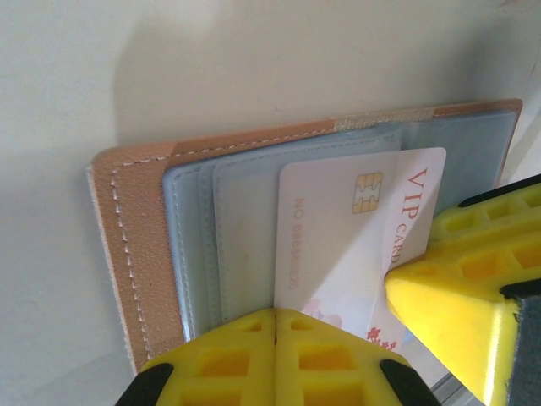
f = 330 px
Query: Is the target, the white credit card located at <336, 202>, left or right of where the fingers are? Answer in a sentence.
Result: From the hand's current position, the white credit card located at <336, 202> is to the right.
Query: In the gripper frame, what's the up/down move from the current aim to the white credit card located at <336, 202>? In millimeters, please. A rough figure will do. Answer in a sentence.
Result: The up/down move of the end effector in its own frame that lines it up with the white credit card located at <336, 202> is 33 mm up.
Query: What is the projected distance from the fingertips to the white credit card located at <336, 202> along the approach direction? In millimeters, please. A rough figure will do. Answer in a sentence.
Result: The axial distance from the jaws to the white credit card located at <336, 202> is 11 mm.
